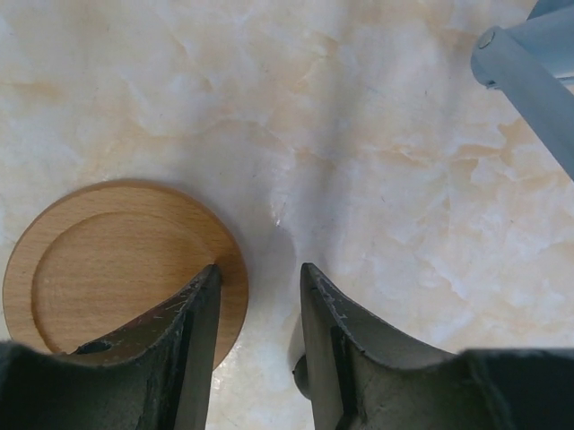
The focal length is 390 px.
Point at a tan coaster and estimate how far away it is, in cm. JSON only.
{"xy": [120, 242], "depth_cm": 14.6}
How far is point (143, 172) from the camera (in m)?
0.146
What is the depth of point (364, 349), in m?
0.070
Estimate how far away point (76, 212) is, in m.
0.142
